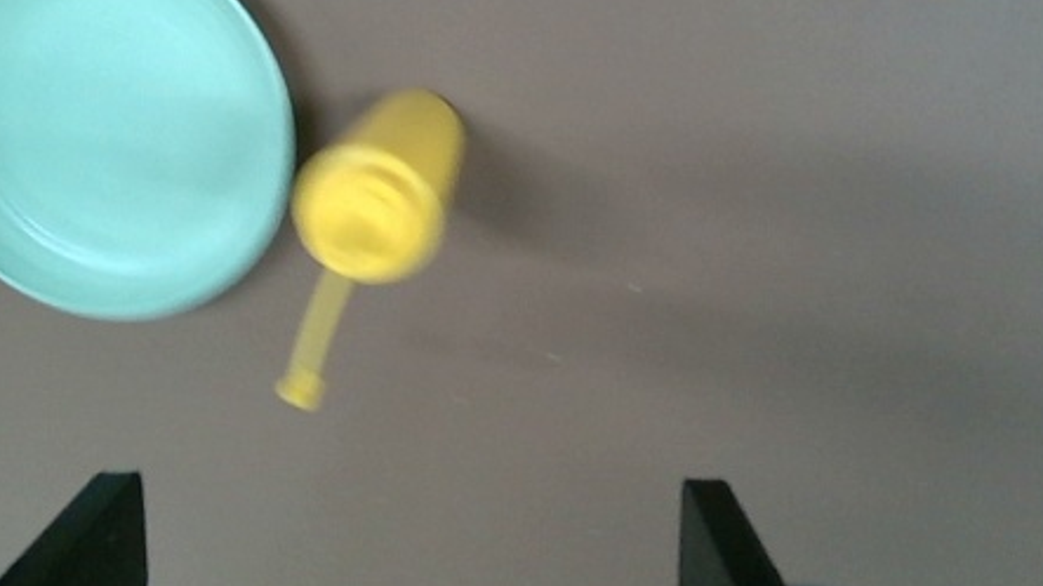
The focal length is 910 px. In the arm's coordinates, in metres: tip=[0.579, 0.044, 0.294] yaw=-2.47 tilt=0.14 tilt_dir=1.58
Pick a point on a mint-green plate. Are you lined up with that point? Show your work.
Mint-green plate: pixel (95, 114)
Where the gripper would land: (506, 150)
Offset right in the picture ~ -0.209 m
Offset up in the picture ~ 0.019 m
Picture right, in the arm's axes = (cos(yaw), sin(yaw)) = (cos(-2.47), sin(-2.47)) = (-0.783, -0.622)
Picture up, in the arm's axes = (-sin(yaw), cos(yaw)) = (0.622, -0.783)
Move = offset right * picture right + offset up * picture up = -0.209 * (-0.783, -0.622) + 0.019 * (0.622, -0.783) = (0.175, 0.115) m
Goal = tip + move = (0.579, 0.044) + (0.175, 0.115) = (0.754, 0.159) m
Distance to move = sqrt(0.175**2 + 0.115**2) = 0.209 m
Lined up (within 0.02 m)? 0.209 >= 0.02, so no
